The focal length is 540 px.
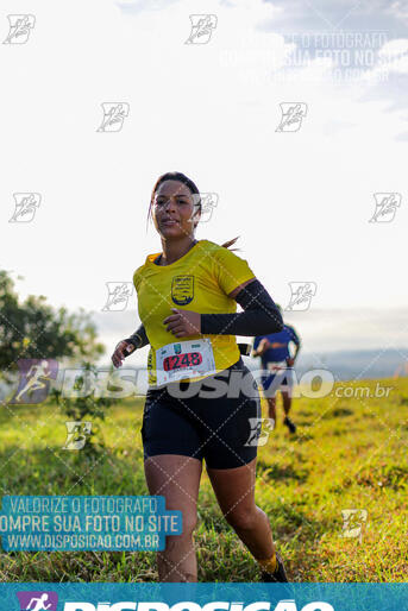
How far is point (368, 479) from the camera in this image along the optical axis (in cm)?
540

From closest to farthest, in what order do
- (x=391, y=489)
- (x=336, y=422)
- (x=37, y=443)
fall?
(x=391, y=489) → (x=37, y=443) → (x=336, y=422)

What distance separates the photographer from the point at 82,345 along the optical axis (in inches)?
520

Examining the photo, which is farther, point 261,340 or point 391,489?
point 261,340

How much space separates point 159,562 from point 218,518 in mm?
1835

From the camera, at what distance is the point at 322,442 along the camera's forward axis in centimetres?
724

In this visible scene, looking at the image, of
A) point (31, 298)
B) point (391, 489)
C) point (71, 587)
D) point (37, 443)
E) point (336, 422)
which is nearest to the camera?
point (71, 587)

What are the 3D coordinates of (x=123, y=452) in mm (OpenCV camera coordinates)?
(-937, 1703, 6260)

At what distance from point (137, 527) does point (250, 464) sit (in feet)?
5.20

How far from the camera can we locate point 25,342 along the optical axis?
5234 mm

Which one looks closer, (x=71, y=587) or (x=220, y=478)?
(x=220, y=478)

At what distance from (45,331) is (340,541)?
39.0 feet

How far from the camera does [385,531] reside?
3.80 meters

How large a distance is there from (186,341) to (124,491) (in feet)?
8.45

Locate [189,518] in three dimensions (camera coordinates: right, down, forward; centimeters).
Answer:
(-6, 95, 240)

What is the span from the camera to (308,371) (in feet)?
23.7

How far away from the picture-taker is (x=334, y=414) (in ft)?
30.0

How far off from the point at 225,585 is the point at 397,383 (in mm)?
8516

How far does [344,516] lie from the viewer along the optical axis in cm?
430

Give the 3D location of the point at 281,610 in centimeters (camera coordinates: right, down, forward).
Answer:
(41, 163, 287)

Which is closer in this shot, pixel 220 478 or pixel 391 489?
pixel 220 478

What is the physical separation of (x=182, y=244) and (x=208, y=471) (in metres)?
1.16

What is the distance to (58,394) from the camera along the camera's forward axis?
232 inches
